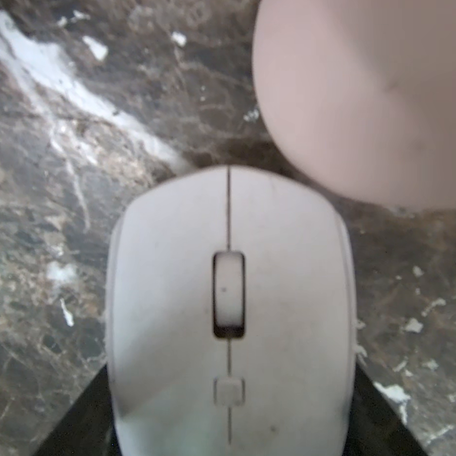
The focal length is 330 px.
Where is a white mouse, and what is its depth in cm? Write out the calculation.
Location: (231, 297)
Opposite edges: (106, 326), (354, 326)
Apparent size = 354 - 106 = 248 px
Real size ≈ 5.4 cm
Distance from the camera = focal length * real size / apparent size = 330 * 5.4 / 248 = 7.2 cm
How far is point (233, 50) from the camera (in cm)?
7.4
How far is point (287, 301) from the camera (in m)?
0.069
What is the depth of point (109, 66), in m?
0.076
